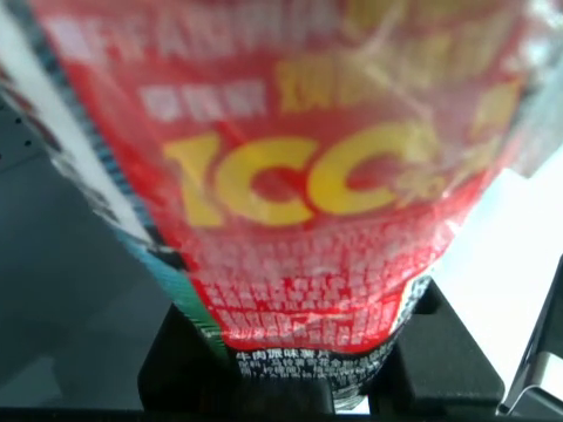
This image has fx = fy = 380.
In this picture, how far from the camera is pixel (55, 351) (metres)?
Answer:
Maybe 0.240 m.
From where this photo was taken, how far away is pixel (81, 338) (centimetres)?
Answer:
Looks like 24.9 cm.
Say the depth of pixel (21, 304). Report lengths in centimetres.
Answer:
That's 25.3 cm.
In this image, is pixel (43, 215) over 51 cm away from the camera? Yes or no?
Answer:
No.
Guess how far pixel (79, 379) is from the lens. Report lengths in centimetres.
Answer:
Pixel (79, 379) sits about 23.4 cm away.
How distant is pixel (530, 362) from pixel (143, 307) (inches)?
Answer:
Around 14.7 in.
